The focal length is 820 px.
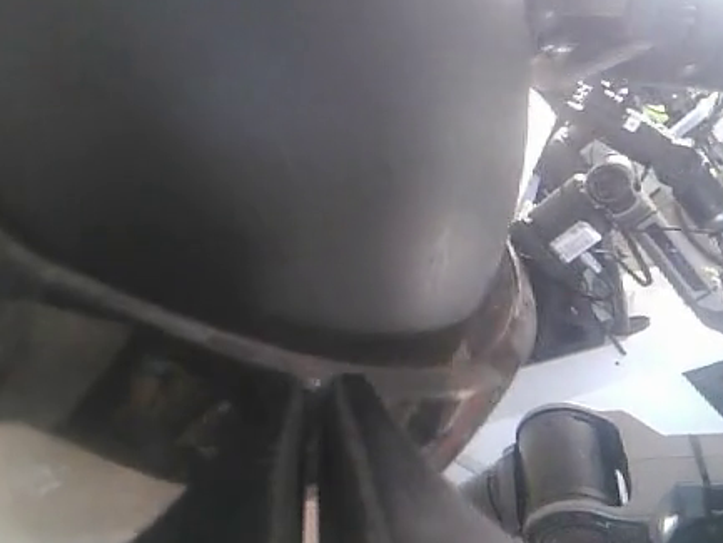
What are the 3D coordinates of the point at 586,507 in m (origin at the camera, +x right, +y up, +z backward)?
(0.134, -0.141, -0.506)

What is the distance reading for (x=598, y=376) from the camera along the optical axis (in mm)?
1453

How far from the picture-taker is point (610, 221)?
117.4cm

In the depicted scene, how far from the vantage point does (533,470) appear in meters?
0.541

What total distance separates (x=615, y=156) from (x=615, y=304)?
1.128ft

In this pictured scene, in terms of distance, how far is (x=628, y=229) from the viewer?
3.870 feet

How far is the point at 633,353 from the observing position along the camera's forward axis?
1.451 m

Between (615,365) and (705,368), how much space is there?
0.139 meters

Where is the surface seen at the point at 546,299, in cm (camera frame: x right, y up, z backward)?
(30.6, -4.7, -138.4)

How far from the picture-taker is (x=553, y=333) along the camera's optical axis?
1.447 meters

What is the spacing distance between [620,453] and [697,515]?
2.15 inches

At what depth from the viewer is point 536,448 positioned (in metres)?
0.553

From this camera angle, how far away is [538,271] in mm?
1309

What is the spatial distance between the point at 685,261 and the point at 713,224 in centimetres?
9.9

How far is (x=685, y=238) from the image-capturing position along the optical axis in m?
1.209

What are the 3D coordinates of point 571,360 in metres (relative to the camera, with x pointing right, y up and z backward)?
(0.372, -0.156, -1.488)
